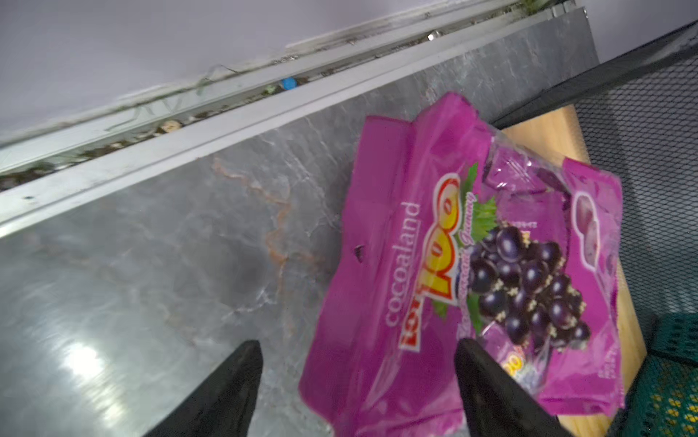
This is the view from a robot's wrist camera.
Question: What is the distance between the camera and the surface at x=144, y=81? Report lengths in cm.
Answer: Roughly 14.0 cm

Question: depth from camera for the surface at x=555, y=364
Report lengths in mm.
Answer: Roughly 127 mm

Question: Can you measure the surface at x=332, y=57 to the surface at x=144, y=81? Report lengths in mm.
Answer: Roughly 125 mm

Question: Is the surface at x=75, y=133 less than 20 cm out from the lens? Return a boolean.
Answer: True

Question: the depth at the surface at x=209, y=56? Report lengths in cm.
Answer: Roughly 15.2 cm

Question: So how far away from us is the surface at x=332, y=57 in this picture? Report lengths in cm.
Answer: Roughly 19.4 cm

